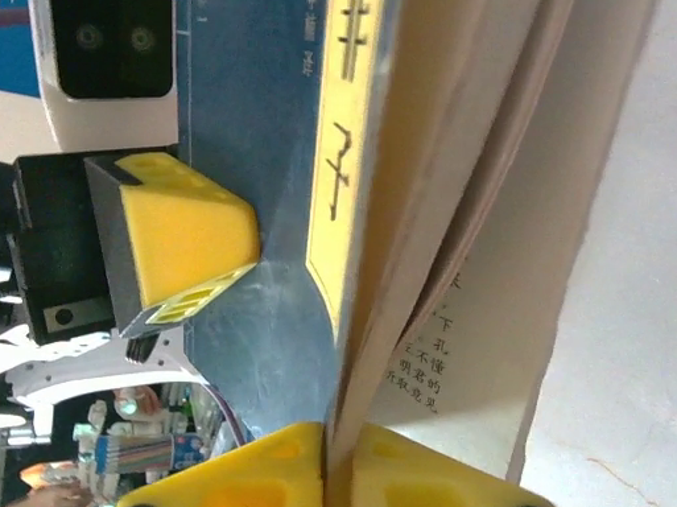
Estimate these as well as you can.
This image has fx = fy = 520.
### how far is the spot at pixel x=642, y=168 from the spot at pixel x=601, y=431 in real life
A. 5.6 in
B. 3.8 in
A

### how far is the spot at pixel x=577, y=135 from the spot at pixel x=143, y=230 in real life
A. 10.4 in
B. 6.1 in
A

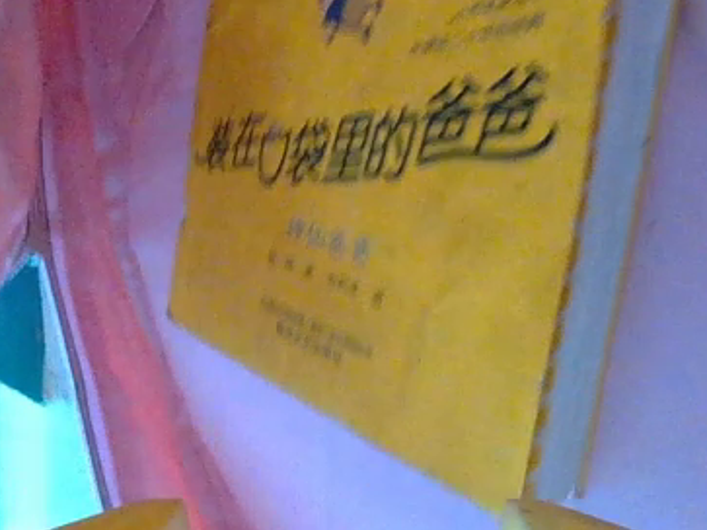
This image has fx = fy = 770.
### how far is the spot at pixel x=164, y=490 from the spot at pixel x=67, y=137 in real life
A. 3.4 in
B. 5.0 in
B

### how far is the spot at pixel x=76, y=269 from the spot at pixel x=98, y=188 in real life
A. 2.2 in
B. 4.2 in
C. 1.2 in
C

